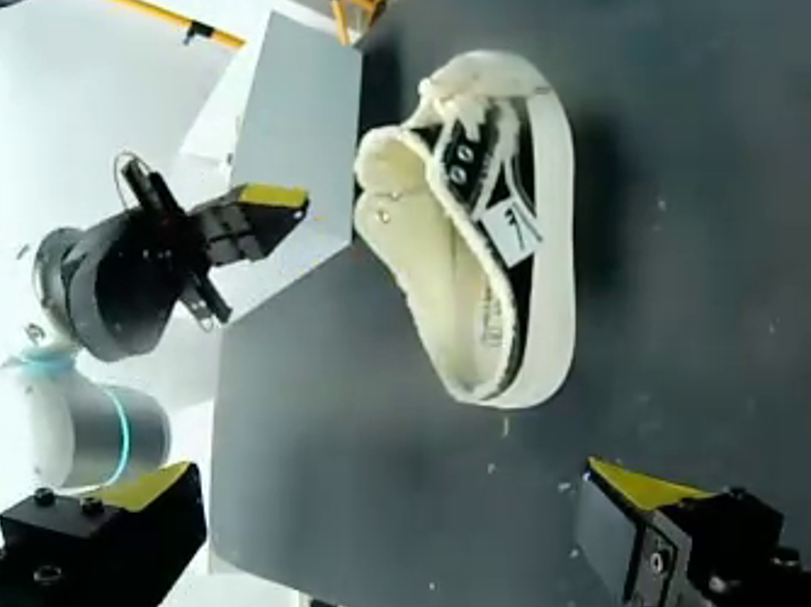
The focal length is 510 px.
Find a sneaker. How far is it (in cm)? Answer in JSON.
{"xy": [464, 212], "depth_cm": 26.7}
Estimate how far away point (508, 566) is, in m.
0.28
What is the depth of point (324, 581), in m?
0.43
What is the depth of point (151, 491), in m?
0.09
